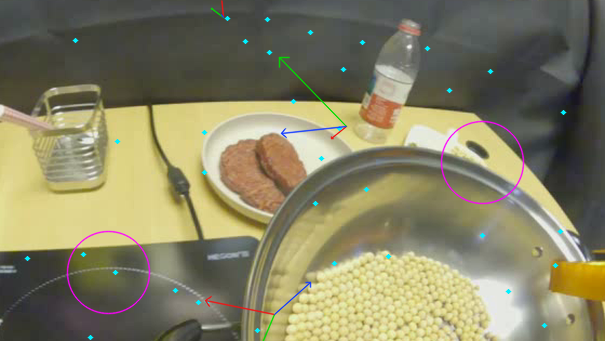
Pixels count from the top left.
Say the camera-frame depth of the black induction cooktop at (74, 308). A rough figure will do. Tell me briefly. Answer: About 203 mm from the camera.
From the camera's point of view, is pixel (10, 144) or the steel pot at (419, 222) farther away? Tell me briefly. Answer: That's pixel (10, 144).
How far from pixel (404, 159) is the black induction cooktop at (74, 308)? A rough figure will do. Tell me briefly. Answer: It comes to 276 mm.
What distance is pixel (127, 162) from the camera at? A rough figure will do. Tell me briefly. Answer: It's 411 mm away.
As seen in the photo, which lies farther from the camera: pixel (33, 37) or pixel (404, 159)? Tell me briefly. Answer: The more distant is pixel (33, 37).
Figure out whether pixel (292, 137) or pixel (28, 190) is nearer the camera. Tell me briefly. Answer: Pixel (28, 190) is closest.
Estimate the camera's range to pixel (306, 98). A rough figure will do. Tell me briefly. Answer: I'd say 633 mm.
